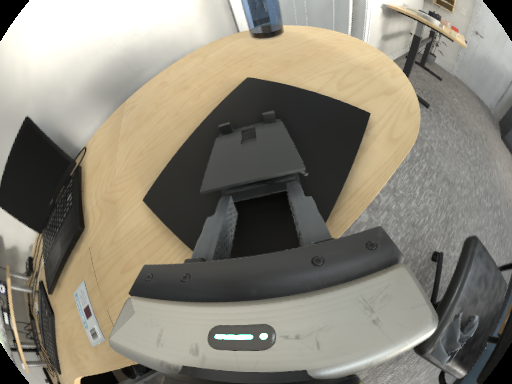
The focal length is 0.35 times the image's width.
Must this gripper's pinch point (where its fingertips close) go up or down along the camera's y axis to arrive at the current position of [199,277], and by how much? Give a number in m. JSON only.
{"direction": "down", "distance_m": 0.027}

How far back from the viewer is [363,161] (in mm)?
176

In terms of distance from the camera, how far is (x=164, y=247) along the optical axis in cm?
18.7

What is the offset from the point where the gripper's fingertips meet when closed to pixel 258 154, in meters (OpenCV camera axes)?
(-0.002, -0.037, -0.008)

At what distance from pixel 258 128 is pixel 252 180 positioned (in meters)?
0.09

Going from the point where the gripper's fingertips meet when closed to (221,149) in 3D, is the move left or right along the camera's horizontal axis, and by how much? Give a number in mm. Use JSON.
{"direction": "left", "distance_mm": 38}

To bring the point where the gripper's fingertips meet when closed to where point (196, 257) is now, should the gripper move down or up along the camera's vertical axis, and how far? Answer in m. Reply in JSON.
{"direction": "down", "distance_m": 0.030}

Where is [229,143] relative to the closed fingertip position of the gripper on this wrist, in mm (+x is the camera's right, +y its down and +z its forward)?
(-31, -55, 23)

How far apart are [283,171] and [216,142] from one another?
0.326 feet

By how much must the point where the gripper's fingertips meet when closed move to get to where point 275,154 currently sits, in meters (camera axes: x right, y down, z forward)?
(0.011, -0.036, -0.014)

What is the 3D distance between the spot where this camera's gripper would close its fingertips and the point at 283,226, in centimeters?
3.2

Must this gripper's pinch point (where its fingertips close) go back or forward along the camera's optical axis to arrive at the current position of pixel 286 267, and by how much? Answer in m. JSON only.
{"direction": "back", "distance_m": 0.096}

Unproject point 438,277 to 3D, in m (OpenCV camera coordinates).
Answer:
(0.942, 0.441, 0.495)

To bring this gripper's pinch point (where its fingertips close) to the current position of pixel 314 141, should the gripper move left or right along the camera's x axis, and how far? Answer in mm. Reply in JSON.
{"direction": "right", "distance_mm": 59}

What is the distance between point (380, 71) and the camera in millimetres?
231

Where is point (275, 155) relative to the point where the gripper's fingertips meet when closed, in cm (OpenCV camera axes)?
(1.1, -3.5, -1.5)

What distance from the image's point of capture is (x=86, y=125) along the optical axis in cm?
36.6

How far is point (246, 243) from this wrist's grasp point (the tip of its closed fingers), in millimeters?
42

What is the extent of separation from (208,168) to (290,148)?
0.232ft

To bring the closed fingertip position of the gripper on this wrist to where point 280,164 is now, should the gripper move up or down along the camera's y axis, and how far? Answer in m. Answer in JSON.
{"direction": "up", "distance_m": 0.026}
